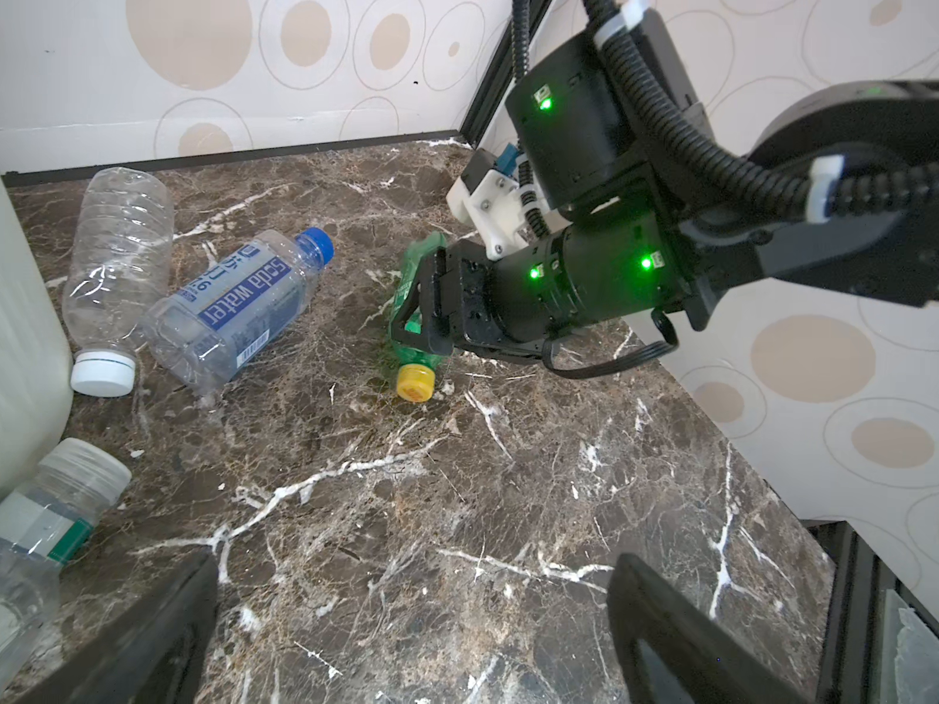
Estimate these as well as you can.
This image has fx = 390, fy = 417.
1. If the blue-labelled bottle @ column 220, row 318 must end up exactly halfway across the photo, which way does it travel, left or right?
right
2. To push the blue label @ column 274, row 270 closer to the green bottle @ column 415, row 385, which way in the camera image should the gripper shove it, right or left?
right
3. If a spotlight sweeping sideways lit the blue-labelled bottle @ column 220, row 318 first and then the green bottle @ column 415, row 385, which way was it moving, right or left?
right
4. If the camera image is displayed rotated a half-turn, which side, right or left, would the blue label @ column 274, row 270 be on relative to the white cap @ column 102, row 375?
left
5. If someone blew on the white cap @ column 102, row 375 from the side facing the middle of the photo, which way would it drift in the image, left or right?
left
